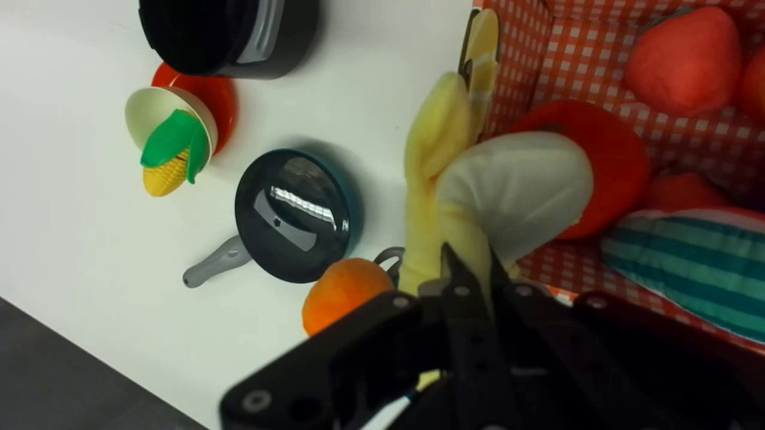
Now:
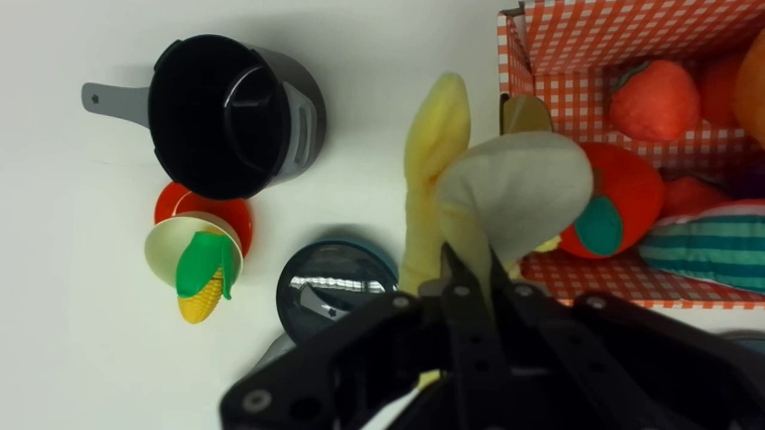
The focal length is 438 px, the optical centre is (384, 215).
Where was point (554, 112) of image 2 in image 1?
[565, 65]
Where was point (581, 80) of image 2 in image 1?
[605, 33]
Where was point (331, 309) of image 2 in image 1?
[277, 219]
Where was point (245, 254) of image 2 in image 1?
[221, 147]
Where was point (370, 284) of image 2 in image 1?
[323, 211]
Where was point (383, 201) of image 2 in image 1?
[361, 126]
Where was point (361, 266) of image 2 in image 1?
[319, 187]
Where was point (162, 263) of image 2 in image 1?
[139, 129]
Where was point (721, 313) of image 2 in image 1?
hidden
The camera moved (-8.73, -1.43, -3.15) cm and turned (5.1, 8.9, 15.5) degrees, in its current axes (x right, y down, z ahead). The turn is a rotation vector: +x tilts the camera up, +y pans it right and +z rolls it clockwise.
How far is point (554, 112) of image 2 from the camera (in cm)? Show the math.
In image 1: (565, 65)
Lens distortion: small
With the camera's turn undone = (565, 65) rotated by (-5.1, -8.9, -15.5) degrees = (449, 82)
Parallax in x = 449 − 554 = -105 px
Pixels from centre = 449 − 384 = 65 px
Depth = (focal length × move right − pixels from centre × move ahead) / parallax = (438 × (-8.73) − 65 × (-3.15)) / (-105) = (-3823.74 − (-204.75)) / (-105) = -3618.99 / (-105) = 34.5 cm
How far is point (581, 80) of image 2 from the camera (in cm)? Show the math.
In image 1: (605, 33)
Lens distortion: small
With the camera's turn undone = (605, 33) rotated by (-5.1, -8.9, -15.5) degrees = (475, 46)
Parallax in x = 475 − 581 = -106 px
Pixels from centre = 475 − 384 = 91 px
Depth = (focal length × move right − pixels from centre × move ahead) / parallax = (438 × (-8.73) − 91 × (-3.15)) / (-106) = (-3823.74 − (-286.65)) / (-106) = -3537.09 / (-106) = 33.4 cm
